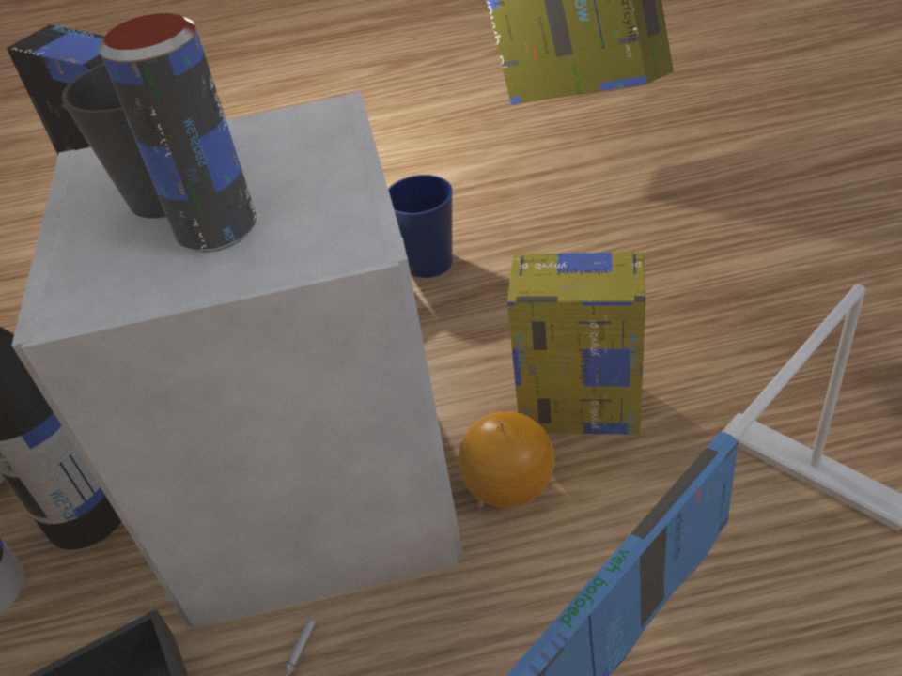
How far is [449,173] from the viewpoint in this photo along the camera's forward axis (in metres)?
1.18

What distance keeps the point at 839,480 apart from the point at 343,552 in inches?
16.34

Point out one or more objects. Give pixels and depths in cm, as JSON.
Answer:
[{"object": "can", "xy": [180, 129], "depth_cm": 49.5}]

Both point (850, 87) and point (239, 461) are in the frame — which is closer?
point (239, 461)

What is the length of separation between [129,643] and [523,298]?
0.41 meters

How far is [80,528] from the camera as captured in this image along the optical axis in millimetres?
782

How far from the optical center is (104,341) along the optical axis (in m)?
0.52

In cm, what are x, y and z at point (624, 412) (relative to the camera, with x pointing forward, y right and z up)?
(80.0, 15.6, -6.7)

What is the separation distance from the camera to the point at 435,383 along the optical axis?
35.35 inches

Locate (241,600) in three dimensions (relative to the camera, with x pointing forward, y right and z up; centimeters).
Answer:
(71.3, -16.8, -21.1)

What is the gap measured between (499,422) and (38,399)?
1.208 ft

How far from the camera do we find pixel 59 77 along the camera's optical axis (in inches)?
33.12

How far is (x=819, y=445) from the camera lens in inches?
29.02

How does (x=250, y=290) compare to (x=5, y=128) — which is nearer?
(x=250, y=290)

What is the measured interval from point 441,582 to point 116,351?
34.0 centimetres

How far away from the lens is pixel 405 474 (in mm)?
651

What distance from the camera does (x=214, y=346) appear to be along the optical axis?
53.7 centimetres

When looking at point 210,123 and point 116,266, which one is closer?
point 210,123
